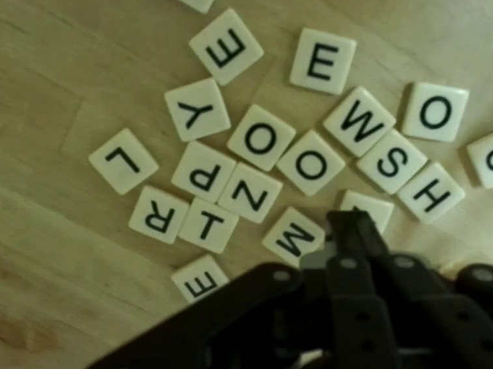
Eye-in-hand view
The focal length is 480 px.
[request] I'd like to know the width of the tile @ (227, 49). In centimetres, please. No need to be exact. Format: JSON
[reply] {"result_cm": 2}
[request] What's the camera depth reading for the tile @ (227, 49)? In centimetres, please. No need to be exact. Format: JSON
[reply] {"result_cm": 16}
